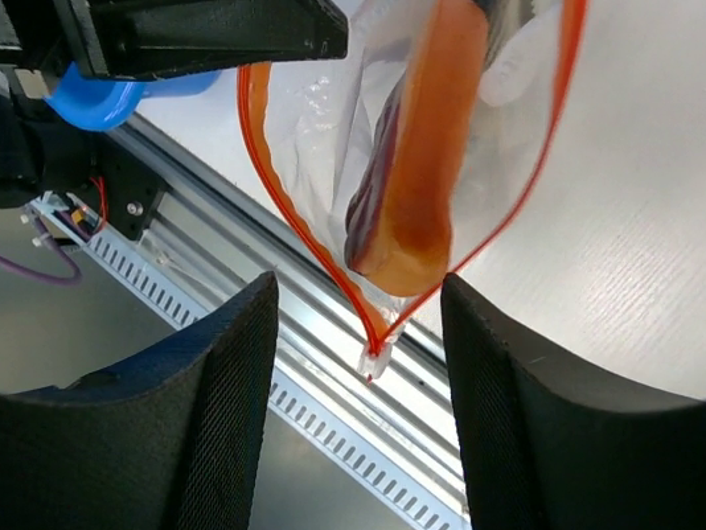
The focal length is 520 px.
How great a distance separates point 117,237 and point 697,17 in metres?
0.517

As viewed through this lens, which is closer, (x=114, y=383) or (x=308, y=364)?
(x=114, y=383)

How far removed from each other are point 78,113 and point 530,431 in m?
0.361

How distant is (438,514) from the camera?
0.458 meters

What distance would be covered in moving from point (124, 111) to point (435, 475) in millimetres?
372

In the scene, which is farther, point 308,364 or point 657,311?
point 308,364

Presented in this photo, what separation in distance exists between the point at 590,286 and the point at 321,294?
0.215m

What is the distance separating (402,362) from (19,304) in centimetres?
45.3

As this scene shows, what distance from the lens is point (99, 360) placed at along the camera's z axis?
1.868 ft

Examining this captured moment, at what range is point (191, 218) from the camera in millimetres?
492

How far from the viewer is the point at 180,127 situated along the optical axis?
0.478 metres

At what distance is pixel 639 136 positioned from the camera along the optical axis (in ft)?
1.148

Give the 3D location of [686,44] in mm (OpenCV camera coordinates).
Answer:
(218, -144, 330)

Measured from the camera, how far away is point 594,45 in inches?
13.75

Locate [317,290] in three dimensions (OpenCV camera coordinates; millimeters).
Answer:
(-30, 18, 459)

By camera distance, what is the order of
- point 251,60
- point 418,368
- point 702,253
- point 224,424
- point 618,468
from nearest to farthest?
point 618,468
point 224,424
point 251,60
point 702,253
point 418,368

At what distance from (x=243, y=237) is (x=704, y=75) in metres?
0.370

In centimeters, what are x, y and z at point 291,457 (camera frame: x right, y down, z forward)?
(-5.7, 17.9, 50.1)

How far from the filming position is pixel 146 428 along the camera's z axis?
0.211 ft

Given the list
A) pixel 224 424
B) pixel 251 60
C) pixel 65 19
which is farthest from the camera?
pixel 251 60

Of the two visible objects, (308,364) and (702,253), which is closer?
(702,253)

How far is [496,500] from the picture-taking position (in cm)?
10.1

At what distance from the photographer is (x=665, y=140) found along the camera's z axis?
0.345 meters
